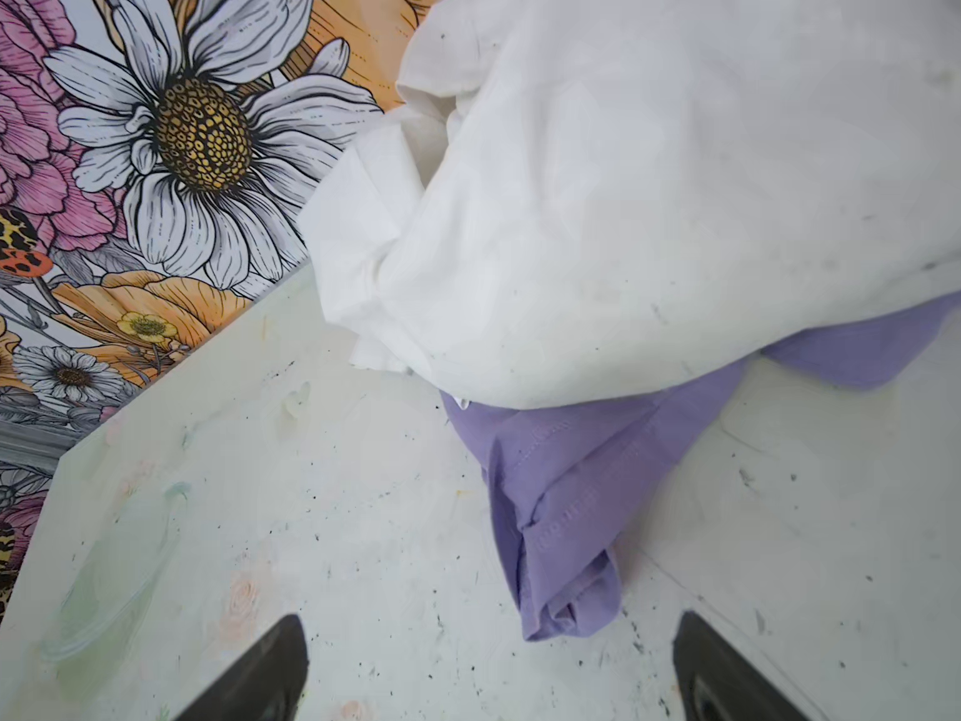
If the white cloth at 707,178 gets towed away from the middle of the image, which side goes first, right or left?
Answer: right
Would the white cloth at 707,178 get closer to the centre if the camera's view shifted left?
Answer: no
